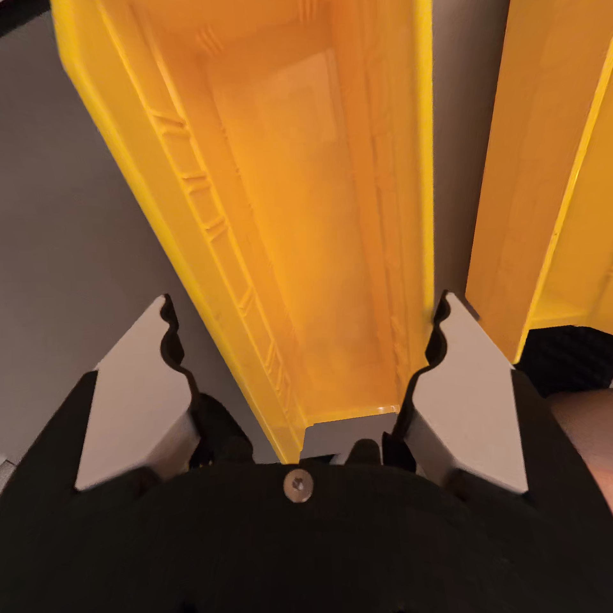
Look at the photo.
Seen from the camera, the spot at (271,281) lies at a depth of 8 inches.
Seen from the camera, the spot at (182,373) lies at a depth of 3 inches.
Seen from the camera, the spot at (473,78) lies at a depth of 8 inches.
